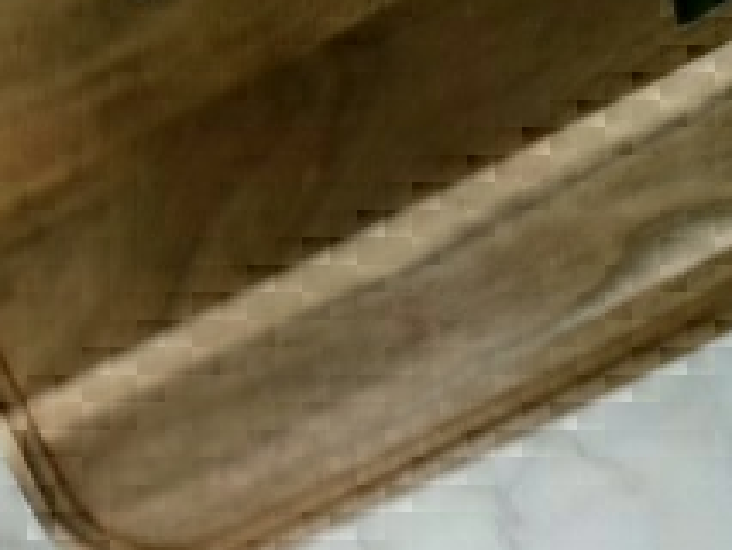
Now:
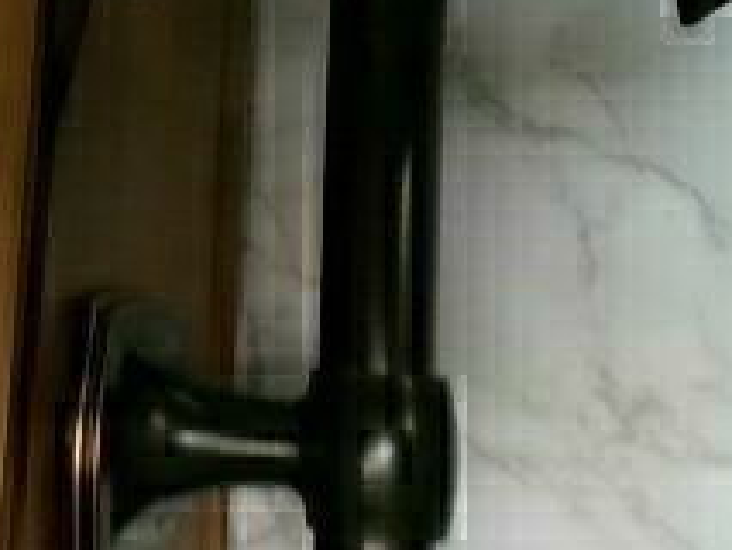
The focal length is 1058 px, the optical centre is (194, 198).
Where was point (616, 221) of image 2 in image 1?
out of view
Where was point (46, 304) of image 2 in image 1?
out of view
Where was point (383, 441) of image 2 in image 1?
out of view
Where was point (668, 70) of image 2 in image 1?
out of view
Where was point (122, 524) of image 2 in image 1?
out of view
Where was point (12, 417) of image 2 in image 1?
out of view
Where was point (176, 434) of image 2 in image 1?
out of view
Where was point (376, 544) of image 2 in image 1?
out of view
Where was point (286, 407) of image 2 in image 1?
out of view
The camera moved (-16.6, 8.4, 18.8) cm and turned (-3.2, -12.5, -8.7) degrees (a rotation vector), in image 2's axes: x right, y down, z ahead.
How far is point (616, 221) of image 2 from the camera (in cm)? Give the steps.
Match in image 1: out of view, so can't triangulate
Depth ≈ 25.3 cm
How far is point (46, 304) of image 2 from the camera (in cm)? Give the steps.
Match in image 1: out of view, so can't triangulate
Depth ≈ 17.3 cm
